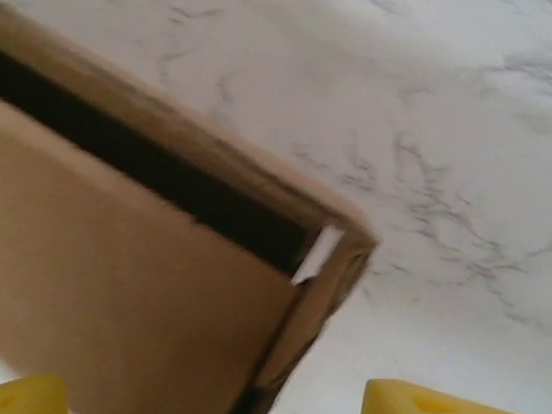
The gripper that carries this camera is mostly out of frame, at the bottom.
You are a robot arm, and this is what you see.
Before grasping the cardboard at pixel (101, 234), what lateral and vertical alignment move is needed?
A) 0.025 m left and 0.015 m up
B) 0.025 m right and 0.015 m up
A
Need depth of the cardboard from the camera.
A) 0.224 m
B) 0.423 m
C) 0.063 m
D) 0.119 m
D
